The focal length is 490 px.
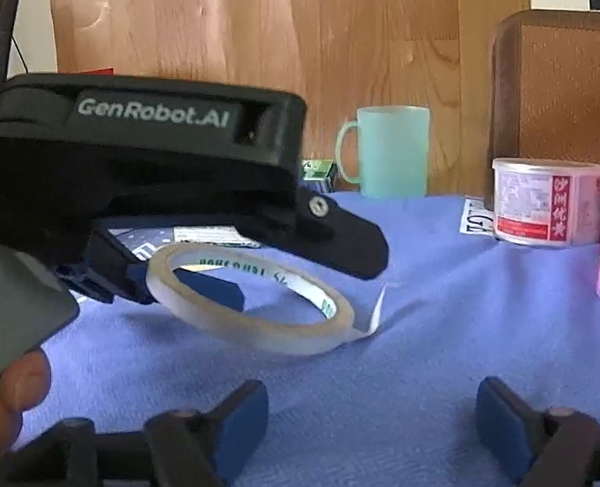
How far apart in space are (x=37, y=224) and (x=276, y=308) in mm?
124

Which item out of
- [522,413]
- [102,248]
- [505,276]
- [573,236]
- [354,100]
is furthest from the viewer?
[354,100]

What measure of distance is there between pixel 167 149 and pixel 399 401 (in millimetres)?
109

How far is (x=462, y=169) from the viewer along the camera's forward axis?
57.1 cm

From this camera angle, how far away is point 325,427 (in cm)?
14.3

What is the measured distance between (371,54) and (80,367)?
0.522m

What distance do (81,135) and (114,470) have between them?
66mm

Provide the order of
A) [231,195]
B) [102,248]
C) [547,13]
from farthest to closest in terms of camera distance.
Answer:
[547,13], [102,248], [231,195]

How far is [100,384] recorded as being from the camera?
0.561 feet

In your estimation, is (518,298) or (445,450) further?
(518,298)

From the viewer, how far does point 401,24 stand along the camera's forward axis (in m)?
0.561

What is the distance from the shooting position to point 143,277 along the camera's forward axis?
8.09 inches

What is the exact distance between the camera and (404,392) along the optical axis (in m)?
0.157

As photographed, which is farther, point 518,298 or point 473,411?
point 518,298

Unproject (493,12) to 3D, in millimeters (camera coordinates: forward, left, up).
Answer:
(514, -222, 284)

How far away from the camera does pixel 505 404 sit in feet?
0.353

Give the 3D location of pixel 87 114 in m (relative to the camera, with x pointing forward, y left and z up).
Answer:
(0.094, 0.045, 0.027)

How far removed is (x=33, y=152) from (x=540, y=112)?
0.533m

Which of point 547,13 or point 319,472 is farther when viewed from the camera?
point 547,13

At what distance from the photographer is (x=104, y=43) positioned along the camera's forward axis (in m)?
0.720

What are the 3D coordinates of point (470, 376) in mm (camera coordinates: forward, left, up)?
(161, -60, -47)

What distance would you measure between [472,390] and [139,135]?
0.129 m

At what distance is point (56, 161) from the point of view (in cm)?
9.9
